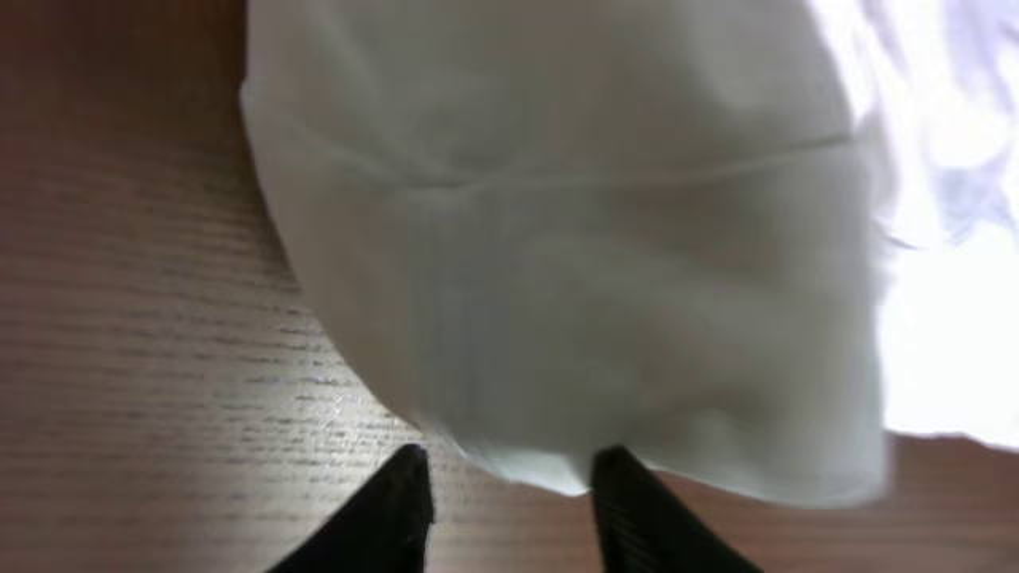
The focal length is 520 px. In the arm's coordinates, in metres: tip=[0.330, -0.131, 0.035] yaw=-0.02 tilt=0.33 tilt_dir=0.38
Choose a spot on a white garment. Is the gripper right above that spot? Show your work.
White garment: at (567, 175)
Going straight down, the gripper lands at: (468, 383)
Gap right in the picture ≈ 0.027 m
Gap up in the picture ≈ 0.048 m
Picture right, in the arm's axes = (cos(yaw), sin(yaw)) = (cos(-0.02), sin(-0.02)) = (1.000, -0.020)
Picture up, in the arm's axes = (-sin(yaw), cos(yaw)) = (0.020, 1.000)
Move = gap right × picture right + gap up × picture up = 0.027 × (1.000, -0.020) + 0.048 × (0.020, 1.000) = (0.028, 0.047) m
Goal = tip + move = (0.330, -0.131) + (0.028, 0.047) = (0.358, -0.084) m
Length of the move = √(0.028² + 0.047²) = 0.055 m
Lined up (within 0.02 m)? 0.055 ≥ 0.02, so no
